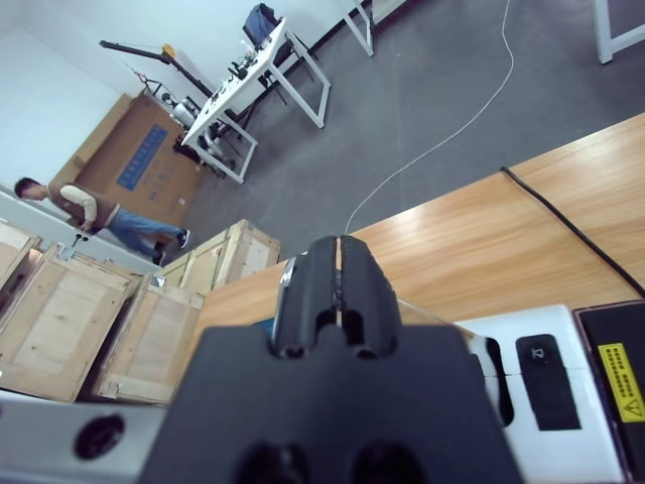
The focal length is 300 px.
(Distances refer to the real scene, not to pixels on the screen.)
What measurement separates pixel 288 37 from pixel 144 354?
10.669 feet

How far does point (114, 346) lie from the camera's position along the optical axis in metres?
1.09

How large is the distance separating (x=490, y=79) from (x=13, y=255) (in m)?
2.34

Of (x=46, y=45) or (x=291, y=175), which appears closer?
(x=291, y=175)

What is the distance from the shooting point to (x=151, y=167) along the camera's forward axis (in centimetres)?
484.8

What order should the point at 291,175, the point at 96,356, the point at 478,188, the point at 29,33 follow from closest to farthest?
1. the point at 478,188
2. the point at 96,356
3. the point at 291,175
4. the point at 29,33

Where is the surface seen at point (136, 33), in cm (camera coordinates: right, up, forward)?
(-268.8, 307.9, 404.6)

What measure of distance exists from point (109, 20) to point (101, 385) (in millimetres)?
5106

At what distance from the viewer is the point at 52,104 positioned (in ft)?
13.18

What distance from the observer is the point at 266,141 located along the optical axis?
3.78 metres

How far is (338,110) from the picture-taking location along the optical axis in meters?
2.84

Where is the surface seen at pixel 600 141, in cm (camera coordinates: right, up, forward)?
(37.9, 16.1, 41.1)

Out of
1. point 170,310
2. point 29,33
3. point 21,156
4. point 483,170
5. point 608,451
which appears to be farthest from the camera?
point 29,33

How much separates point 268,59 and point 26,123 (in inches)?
142.07

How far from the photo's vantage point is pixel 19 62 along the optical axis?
3769 millimetres

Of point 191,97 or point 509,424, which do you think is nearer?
point 509,424

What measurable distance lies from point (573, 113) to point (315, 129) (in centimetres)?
216.8

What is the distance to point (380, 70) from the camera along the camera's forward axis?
105.35 inches

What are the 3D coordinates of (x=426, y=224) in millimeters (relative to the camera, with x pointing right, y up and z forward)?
(173, 57, 539)

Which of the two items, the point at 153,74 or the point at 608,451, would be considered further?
the point at 153,74

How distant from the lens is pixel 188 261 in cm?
207.2

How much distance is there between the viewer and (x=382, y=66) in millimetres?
2679

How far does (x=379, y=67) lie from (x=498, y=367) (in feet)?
10.25
